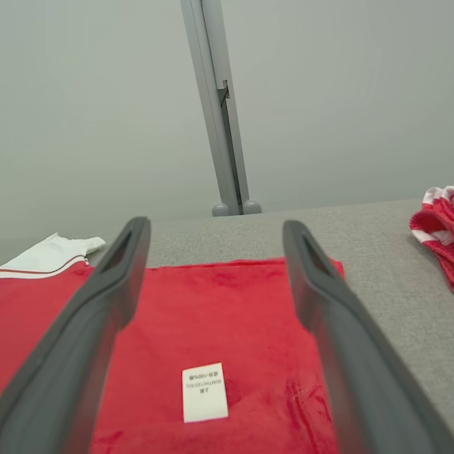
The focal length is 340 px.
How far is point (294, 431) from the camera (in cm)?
17.7
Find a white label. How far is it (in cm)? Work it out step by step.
Position in the image: (205, 402)
Opposite edges: (183, 395), (224, 389)
Span in the image = √((224 - 183)² + (395 - 389)²) = 41 px
Physical span ≈ 2.5 cm
Distance = focal length × physical span / span in the image = 340 × 2.5 / 41 = 20.7 cm
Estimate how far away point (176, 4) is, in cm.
59.5
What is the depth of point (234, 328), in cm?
26.5
